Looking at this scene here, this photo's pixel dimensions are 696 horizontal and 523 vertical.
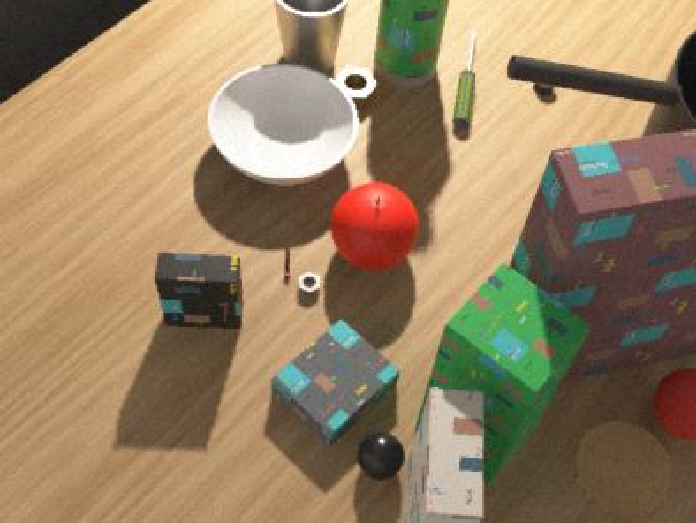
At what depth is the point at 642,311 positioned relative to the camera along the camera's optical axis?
78.1 cm

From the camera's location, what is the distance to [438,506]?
0.637 m

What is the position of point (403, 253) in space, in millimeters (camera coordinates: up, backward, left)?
(7, -890, -51)

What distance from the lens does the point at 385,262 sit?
88.8cm

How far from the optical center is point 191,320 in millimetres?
876

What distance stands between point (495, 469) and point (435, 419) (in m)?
0.144

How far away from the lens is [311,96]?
1008 millimetres

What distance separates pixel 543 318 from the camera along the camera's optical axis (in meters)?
0.688

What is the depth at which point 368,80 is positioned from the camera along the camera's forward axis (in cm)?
102.7

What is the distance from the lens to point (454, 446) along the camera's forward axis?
25.98 inches

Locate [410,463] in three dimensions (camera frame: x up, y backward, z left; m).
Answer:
(-0.164, -0.784, -0.051)

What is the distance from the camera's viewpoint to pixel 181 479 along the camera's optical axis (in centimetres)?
81.2

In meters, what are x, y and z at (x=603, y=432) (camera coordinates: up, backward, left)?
(-0.151, -0.848, -0.226)
